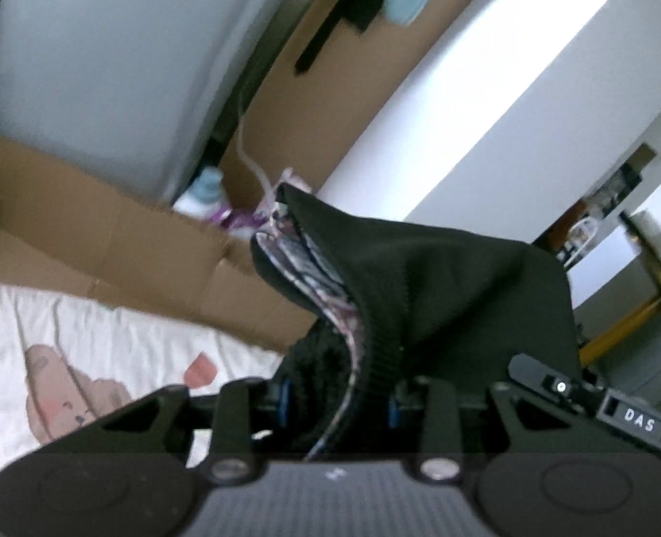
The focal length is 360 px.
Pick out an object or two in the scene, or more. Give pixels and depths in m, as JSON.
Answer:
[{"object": "white printed bedsheet", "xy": [97, 349], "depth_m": 0.492}]

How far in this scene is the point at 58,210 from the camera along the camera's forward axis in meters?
0.488

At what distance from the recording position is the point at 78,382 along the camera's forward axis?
437mm

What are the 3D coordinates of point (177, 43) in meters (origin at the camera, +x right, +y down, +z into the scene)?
(-0.208, -0.306, 0.381)

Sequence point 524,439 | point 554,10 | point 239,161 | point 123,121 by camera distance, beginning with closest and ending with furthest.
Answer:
point 524,439 → point 554,10 → point 123,121 → point 239,161

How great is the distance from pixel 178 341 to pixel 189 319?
56 mm

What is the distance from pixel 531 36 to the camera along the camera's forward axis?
0.366m

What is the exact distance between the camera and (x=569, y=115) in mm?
375

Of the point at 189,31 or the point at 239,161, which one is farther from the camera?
the point at 239,161

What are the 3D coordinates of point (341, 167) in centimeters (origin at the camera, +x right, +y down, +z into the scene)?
(2.4, -22.3, 77.0)

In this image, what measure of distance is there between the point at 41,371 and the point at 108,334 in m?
0.144

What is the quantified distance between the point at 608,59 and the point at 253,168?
70.0 centimetres

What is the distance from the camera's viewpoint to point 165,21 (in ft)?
1.160

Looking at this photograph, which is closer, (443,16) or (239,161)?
(443,16)

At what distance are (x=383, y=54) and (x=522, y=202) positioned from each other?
0.391m

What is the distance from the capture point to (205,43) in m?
0.391

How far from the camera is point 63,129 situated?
425mm

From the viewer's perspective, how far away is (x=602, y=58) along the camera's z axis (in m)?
0.308
